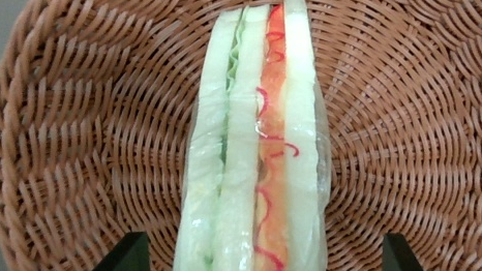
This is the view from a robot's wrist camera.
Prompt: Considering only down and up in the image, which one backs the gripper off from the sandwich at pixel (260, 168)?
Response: down

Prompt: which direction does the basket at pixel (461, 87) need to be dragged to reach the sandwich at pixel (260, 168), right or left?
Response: left

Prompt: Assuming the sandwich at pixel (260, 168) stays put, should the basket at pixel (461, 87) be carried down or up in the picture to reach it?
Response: down

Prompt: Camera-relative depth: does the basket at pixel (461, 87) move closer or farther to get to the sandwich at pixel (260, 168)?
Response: closer

